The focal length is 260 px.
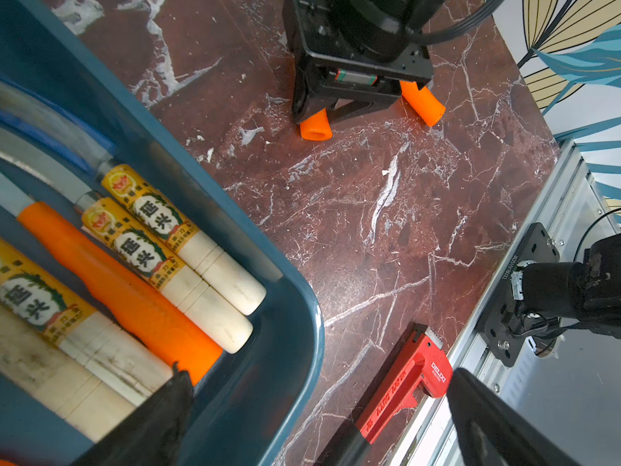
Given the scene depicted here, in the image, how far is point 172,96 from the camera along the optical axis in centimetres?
21.3

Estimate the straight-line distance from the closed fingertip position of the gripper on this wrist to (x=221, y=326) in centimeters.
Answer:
10.8

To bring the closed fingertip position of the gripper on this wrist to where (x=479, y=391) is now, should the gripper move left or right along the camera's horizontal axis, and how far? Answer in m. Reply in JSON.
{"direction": "right", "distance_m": 0.048}

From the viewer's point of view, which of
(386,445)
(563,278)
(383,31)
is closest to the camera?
(383,31)

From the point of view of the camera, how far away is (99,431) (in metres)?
0.151

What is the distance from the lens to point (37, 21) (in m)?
0.127

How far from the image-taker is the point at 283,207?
0.783ft

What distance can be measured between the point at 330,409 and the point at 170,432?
186 mm

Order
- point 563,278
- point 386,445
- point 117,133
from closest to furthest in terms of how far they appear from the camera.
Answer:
point 117,133 → point 386,445 → point 563,278

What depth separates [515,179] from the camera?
383 mm

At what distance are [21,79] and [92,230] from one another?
10.2cm

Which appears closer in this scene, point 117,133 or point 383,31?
point 383,31

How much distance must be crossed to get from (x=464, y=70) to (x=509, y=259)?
0.262 meters

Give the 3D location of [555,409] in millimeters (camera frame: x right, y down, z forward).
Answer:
(343, 230, 349)

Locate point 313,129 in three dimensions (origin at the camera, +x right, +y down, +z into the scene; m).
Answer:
(0.003, -0.092, 0.247)

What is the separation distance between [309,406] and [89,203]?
21.8 centimetres

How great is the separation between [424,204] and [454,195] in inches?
2.16

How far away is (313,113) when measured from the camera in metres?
0.208

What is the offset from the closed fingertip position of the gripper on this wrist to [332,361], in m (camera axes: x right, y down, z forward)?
(0.016, 0.061, 0.144)

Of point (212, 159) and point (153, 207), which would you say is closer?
point (153, 207)

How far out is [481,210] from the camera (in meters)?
0.344

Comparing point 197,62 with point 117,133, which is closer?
point 117,133

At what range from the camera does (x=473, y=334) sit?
31.1 centimetres

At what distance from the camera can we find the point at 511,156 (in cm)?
38.5

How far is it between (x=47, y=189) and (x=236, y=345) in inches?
6.00

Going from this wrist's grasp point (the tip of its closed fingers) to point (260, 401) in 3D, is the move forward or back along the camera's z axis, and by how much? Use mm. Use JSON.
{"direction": "forward", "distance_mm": 75}

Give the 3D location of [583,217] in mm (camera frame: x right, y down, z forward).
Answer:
(482, -26, 438)
